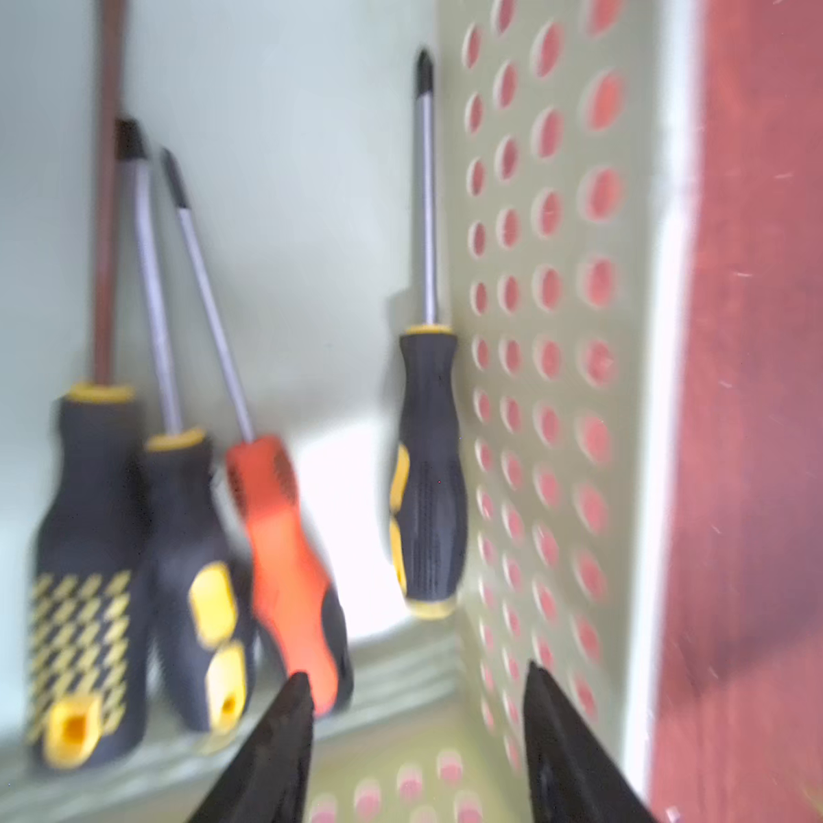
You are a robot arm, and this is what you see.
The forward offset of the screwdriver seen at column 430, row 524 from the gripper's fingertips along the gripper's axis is 0.052 metres.
